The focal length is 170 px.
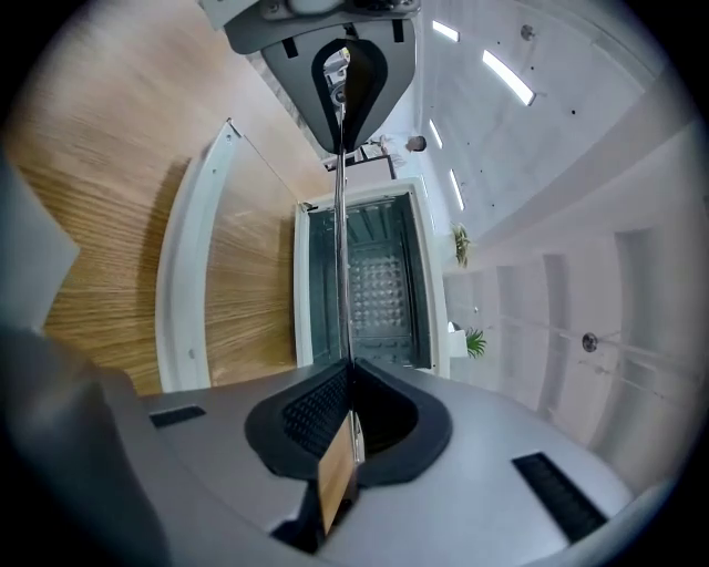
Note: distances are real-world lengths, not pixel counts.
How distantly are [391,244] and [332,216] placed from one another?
0.23m

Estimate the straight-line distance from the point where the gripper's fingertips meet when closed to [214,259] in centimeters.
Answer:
18.1

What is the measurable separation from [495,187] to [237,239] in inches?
175.82

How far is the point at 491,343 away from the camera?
10.964 ft

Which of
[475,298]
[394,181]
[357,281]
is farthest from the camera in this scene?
[475,298]

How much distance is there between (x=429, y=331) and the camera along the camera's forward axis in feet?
0.81

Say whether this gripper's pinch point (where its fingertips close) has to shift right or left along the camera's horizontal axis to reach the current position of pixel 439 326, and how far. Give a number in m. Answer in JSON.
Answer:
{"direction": "right", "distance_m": 0.134}

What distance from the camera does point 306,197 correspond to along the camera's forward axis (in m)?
0.39

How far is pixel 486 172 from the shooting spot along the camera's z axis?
281.5cm

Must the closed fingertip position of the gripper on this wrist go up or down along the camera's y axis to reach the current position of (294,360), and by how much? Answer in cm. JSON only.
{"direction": "down", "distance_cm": 9.8}

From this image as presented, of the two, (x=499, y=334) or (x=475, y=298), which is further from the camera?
(x=475, y=298)

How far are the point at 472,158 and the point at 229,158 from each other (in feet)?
16.97

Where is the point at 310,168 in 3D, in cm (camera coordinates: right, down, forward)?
(-13.2, -32.2, 42.6)

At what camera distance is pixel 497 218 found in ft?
9.44

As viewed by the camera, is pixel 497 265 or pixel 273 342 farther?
pixel 497 265

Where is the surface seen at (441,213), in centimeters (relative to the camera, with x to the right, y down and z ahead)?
(245.0, -190.7, 432.1)

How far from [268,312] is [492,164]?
458.7cm

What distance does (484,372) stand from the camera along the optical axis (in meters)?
3.49

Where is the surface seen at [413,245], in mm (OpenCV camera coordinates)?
(106, -63, 295)

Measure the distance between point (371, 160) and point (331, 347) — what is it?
2.146 ft

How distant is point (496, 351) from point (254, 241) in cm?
490.5

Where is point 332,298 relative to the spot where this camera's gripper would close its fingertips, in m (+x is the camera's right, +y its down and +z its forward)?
(-0.044, -0.011, 0.258)

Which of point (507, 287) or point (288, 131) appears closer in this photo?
point (288, 131)

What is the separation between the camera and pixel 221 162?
117 mm

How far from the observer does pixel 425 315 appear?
25.9cm

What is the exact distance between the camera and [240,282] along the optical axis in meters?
0.20

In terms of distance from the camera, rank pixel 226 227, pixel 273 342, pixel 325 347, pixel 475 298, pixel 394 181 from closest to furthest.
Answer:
pixel 226 227 → pixel 273 342 → pixel 394 181 → pixel 325 347 → pixel 475 298
